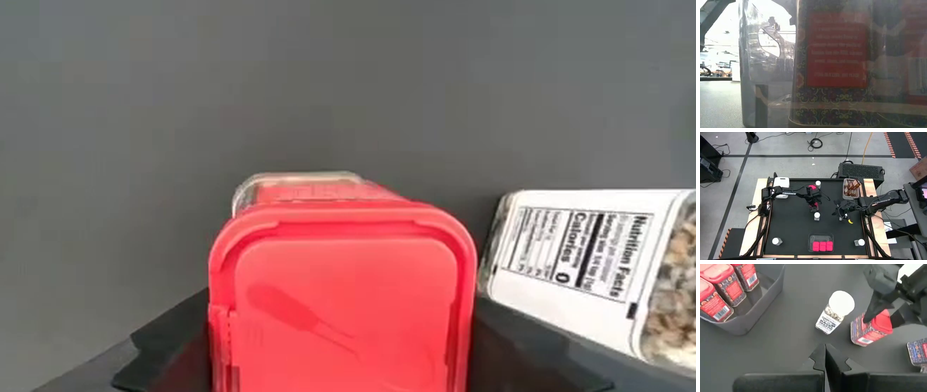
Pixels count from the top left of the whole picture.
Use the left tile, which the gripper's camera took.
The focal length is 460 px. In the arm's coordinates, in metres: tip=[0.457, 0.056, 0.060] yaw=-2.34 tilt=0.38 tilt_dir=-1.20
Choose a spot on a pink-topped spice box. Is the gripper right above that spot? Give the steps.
Pink-topped spice box: pixel (338, 340)
Going straight down, the gripper lands at: (333, 309)
Gap right in the picture ≈ -0.007 m
Gap up in the picture ≈ 0.000 m
Picture right, in the arm's axes = (cos(yaw), sin(yaw)) = (cos(-2.34), sin(-2.34)) = (-0.696, -0.718)
Picture up, in the arm's axes = (-sin(yaw), cos(yaw)) = (0.718, -0.696)
Move = gap right × picture right + gap up × picture up = -0.007 × (-0.696, -0.718) + 0.000 × (0.718, -0.696) = (0.005, 0.005) m
Target = tip + move = (0.457, 0.056) + (0.005, 0.005) = (0.462, 0.061) m
Length of the move = √(0.005² + 0.005²) = 0.007 m
Lined up (within 0.02 m)? 0.007 < 0.02, so yes
